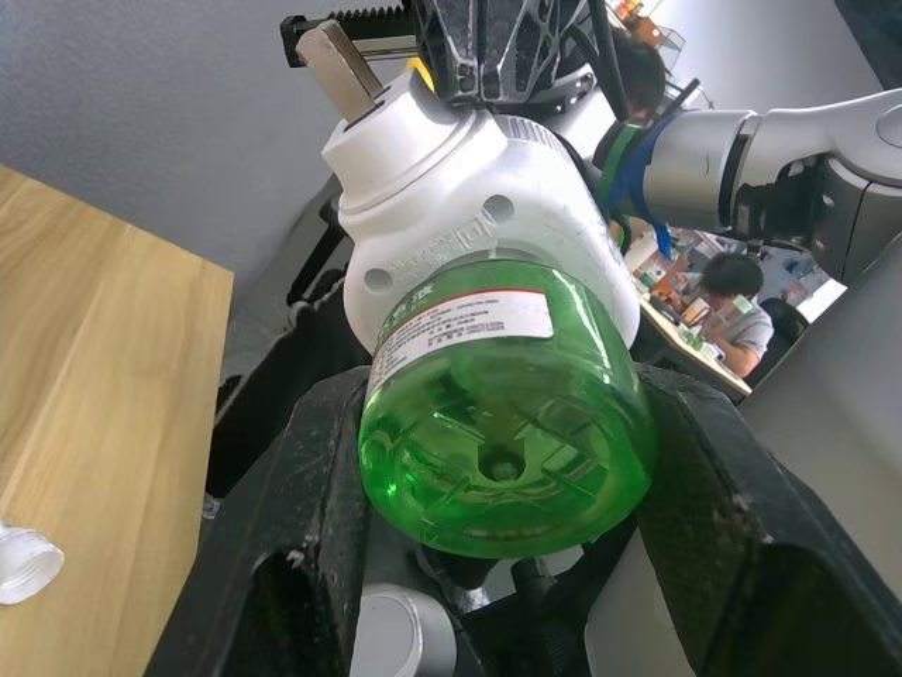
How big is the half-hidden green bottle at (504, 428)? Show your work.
Actual size ≈ 4.6 cm
Edges: (486, 261), (519, 556)
Apparent size = √((519 - 486)² + (556 - 261)²) = 297 px
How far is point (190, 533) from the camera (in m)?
0.332
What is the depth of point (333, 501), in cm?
6.4
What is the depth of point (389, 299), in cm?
10.5
